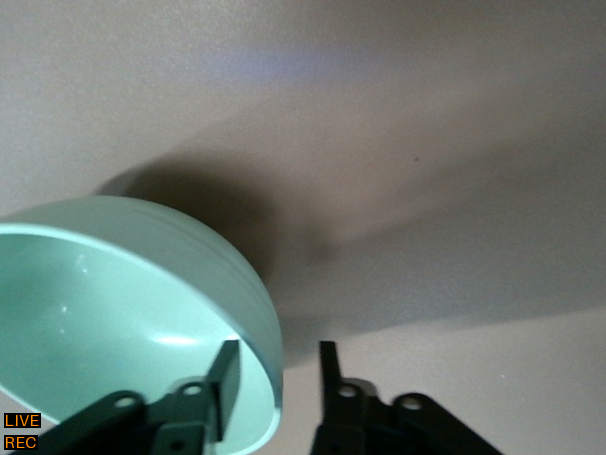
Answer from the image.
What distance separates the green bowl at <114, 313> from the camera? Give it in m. About 0.187 meters
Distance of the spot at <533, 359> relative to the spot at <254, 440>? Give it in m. About 0.134 meters
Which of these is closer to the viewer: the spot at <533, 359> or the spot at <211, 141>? The spot at <211, 141>
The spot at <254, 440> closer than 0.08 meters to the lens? No
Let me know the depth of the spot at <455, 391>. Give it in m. About 0.196 meters
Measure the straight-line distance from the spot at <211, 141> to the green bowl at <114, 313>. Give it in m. About 0.109 meters
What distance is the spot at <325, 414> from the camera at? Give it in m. About 0.104 meters
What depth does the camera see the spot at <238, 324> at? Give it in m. About 0.114 meters
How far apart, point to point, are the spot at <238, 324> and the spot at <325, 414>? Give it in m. About 0.037 meters
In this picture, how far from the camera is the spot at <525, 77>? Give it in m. About 0.110 meters
